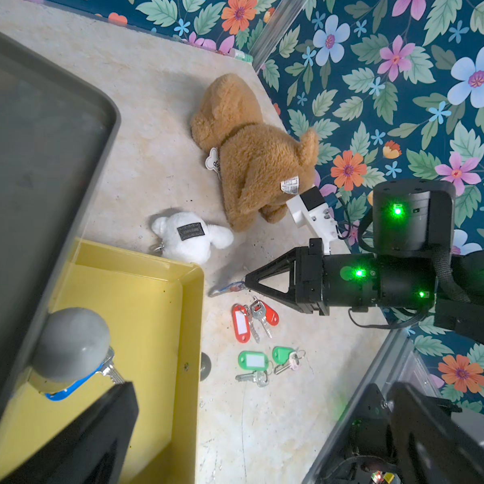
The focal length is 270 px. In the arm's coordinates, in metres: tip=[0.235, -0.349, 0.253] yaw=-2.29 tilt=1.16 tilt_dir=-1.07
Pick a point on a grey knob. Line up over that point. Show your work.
Grey knob: pixel (70, 343)
Where the gripper would land: (110, 418)
Error right in the image ≈ -0.060 m
Error up in the image ≈ 0.018 m
Image right, in the arm's axes = (cos(yaw), sin(yaw)) = (cos(-2.29), sin(-2.29)) = (-0.659, -0.752)
Image up, in the arm's axes = (-sin(yaw), cos(yaw)) = (0.752, -0.659)
Move = error right × image right + error up × image up = -0.060 × (-0.659, -0.752) + 0.018 × (0.752, -0.659) = (0.053, 0.033) m
New position = tip + move = (0.235, -0.349) + (0.053, 0.033) = (0.288, -0.316) m
Distance to move = √(0.053² + 0.033²) = 0.062 m
Already lined up (within 0.02 m)? 0.062 ≥ 0.02, so no
